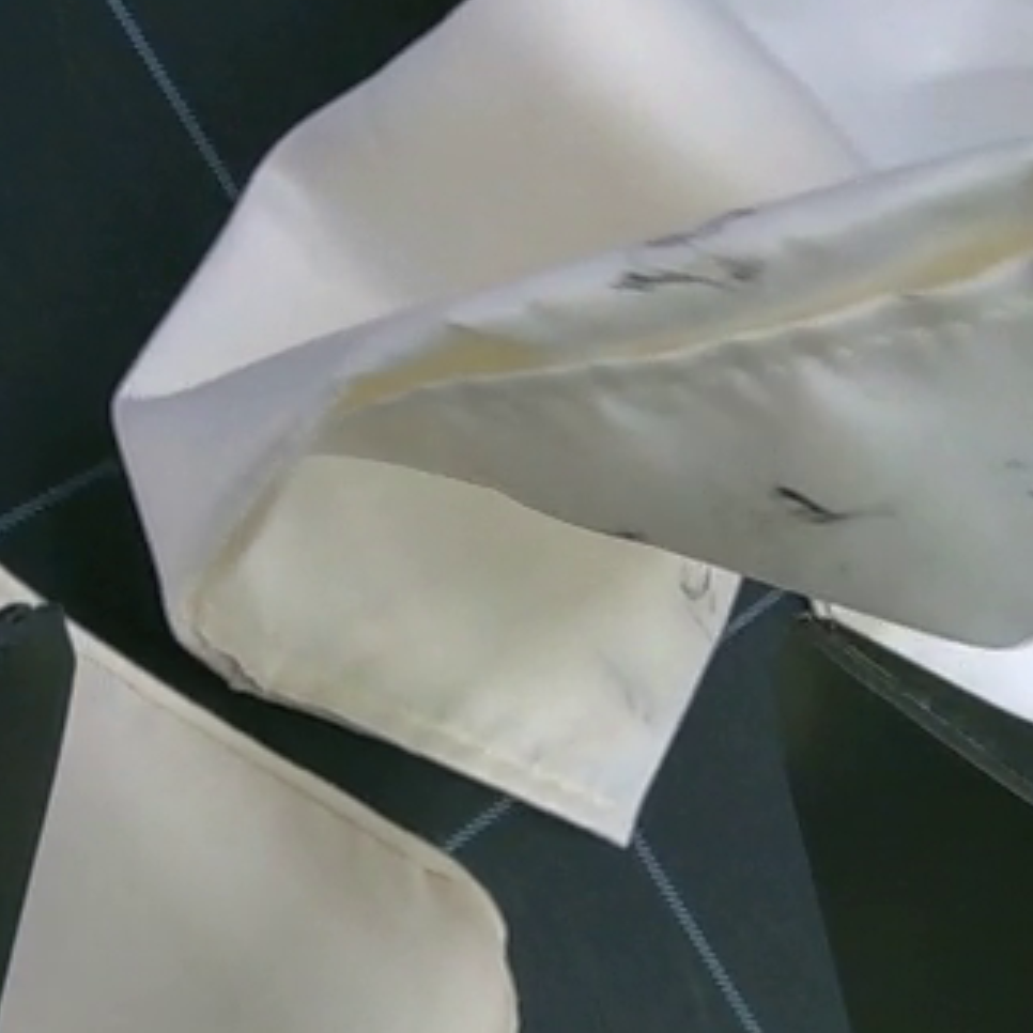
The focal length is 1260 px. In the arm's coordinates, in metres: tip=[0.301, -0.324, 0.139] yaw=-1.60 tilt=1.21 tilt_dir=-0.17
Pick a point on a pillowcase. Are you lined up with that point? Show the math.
Pillowcase: pixel (479, 649)
Spot straight below the gripper: (223, 754)
Offset right in the image ≈ 0.050 m
Offset up in the image ≈ 0.022 m
Image right, in the arm's axes = (cos(yaw), sin(yaw)) = (cos(-1.60), sin(-1.60)) = (-0.029, -1.000)
Image up, in the arm's axes = (-sin(yaw), cos(yaw)) = (1.000, -0.029)
Move = offset right × image right + offset up × image up = 0.050 × (-0.029, -1.000) + 0.022 × (1.000, -0.029) = (0.021, -0.051) m
Target = tip + move = (0.301, -0.324) + (0.021, -0.051) = (0.322, -0.375) m
Distance to move = √(0.021² + (-0.051)²) = 0.055 m
Lined up (within 0.02 m)? 0.055 ≥ 0.02, so no
